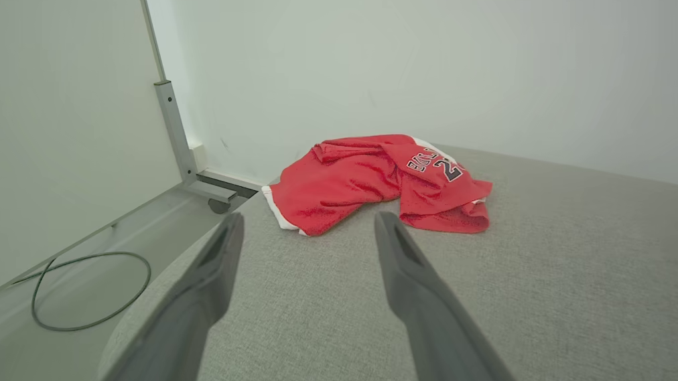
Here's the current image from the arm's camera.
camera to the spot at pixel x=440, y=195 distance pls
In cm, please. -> Around 34.9 cm.
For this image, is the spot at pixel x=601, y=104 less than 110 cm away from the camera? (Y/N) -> Y.
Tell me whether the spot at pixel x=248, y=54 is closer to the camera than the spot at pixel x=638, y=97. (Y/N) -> N.
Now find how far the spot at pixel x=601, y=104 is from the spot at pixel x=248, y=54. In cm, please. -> Around 72.5 cm.
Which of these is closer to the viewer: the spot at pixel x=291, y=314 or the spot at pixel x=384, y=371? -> The spot at pixel x=384, y=371.
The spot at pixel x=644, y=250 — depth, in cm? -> Around 29.4 cm.
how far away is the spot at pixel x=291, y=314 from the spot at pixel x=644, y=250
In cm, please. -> Around 31.2 cm.
